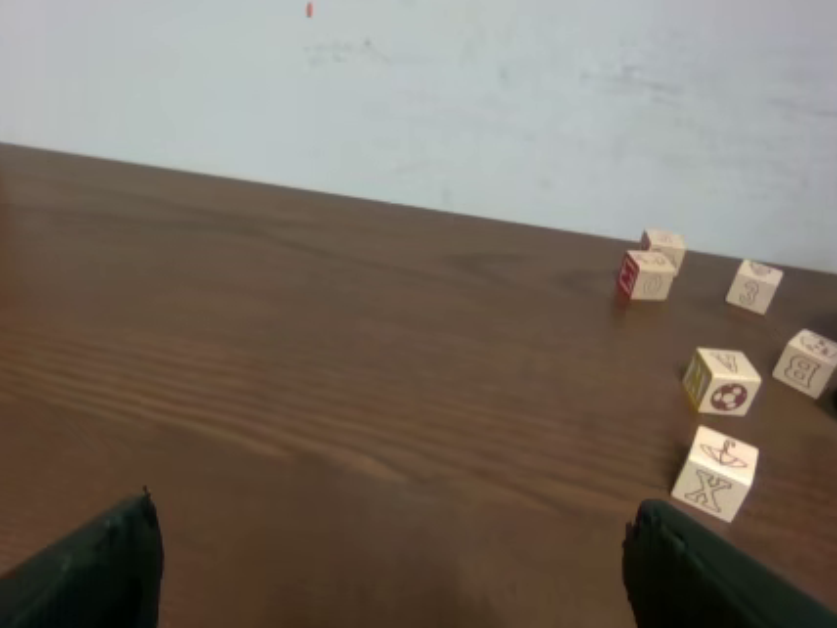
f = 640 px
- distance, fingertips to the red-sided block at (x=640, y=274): 0.438 meters
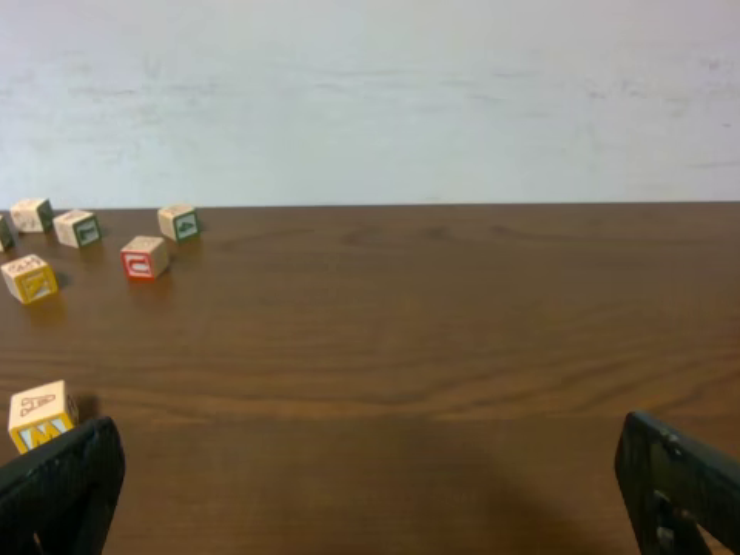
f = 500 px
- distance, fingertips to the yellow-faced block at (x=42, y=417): 0.269 meters
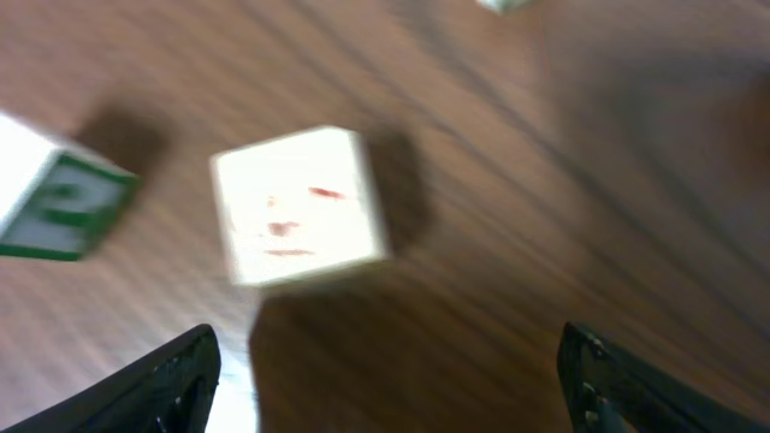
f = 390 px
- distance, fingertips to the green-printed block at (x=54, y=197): 0.094 meters
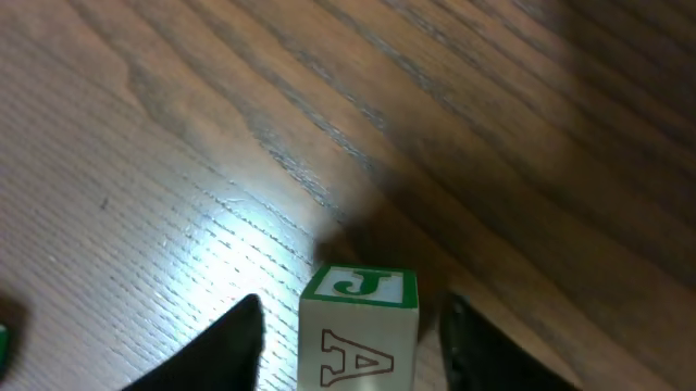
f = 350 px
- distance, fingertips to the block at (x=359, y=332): 0.016 meters
